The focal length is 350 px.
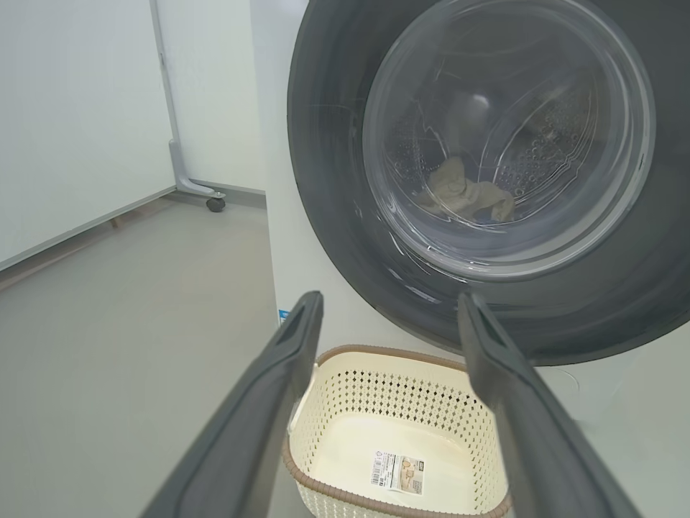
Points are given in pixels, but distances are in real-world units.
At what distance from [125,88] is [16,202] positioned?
46.4cm

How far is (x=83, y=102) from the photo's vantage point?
3.322 ft

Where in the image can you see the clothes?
(461, 193)

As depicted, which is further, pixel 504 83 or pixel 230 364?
pixel 230 364

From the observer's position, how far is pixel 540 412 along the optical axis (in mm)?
61

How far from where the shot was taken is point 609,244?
0.361 m

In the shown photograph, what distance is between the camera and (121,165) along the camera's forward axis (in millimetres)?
1182

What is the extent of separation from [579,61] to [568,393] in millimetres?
490

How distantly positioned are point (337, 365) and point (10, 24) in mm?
1033

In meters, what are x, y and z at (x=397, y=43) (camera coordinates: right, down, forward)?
(0.059, -0.243, 0.383)

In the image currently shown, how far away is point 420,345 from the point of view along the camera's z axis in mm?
577

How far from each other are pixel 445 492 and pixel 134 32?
1.439 metres

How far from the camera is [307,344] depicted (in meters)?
0.087

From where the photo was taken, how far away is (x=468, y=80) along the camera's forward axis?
0.404 m

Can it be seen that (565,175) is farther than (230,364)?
No

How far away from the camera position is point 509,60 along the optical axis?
37.4cm

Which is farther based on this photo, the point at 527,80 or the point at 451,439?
the point at 451,439

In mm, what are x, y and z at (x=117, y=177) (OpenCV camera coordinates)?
(-717, -259, 1177)
